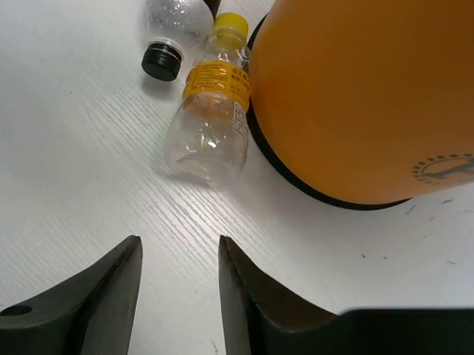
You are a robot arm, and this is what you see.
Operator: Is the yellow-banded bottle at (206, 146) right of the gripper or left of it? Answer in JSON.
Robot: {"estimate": "right"}
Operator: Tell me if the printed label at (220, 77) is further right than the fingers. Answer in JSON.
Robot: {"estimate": true}
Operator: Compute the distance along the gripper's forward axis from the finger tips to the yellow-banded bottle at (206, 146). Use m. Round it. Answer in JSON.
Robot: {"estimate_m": 0.13}
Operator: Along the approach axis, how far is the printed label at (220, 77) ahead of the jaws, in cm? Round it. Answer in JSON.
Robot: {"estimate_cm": 18}
